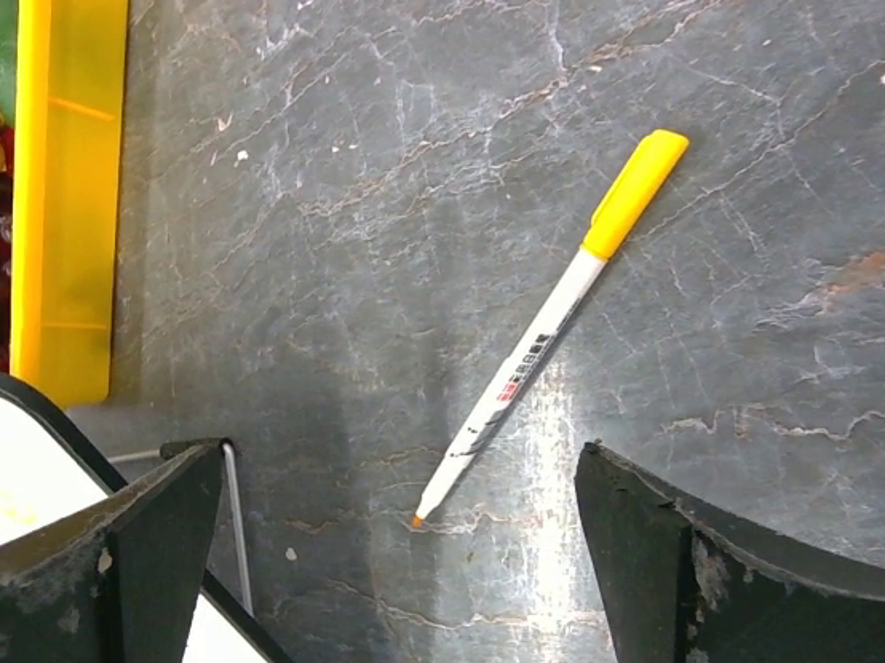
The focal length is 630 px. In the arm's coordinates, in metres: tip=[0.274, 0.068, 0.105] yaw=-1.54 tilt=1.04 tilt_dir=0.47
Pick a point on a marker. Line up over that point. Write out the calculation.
Marker: pixel (662, 147)
Where the gripper would land: (552, 435)
Error right in the picture ~ 0.043 m
Error up in the picture ~ 0.091 m
Picture right, in the arm's axes = (cos(yaw), sin(yaw)) = (cos(-1.54), sin(-1.54)) = (0.031, -1.000)
Picture up, in the arm's axes = (-sin(yaw), cos(yaw)) = (1.000, 0.031)
Move = error right * picture right + error up * picture up = 0.043 * (0.031, -1.000) + 0.091 * (1.000, 0.031) = (0.092, -0.040) m
Target = tip + move = (0.274, 0.068) + (0.092, -0.040) = (0.366, 0.028) m
Length of the move = sqrt(0.092**2 + (-0.040)**2) = 0.100 m
Already lined up (within 0.02 m)? 0.100 >= 0.02, so no
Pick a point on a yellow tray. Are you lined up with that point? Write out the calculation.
Yellow tray: pixel (69, 99)
Where the gripper would land: (552, 435)
Error right in the picture ~ -0.263 m
Error up in the picture ~ 0.181 m
Picture right, in the arm's axes = (cos(yaw), sin(yaw)) = (cos(-1.54), sin(-1.54)) = (0.031, -1.000)
Picture up, in the arm's axes = (-sin(yaw), cos(yaw)) = (1.000, 0.031)
Move = error right * picture right + error up * picture up = -0.263 * (0.031, -1.000) + 0.181 * (1.000, 0.031) = (0.173, 0.269) m
Target = tip + move = (0.274, 0.068) + (0.173, 0.269) = (0.447, 0.337) m
Length of the move = sqrt(0.173**2 + 0.269**2) = 0.320 m
Lined up (within 0.02 m)? 0.320 >= 0.02, so no
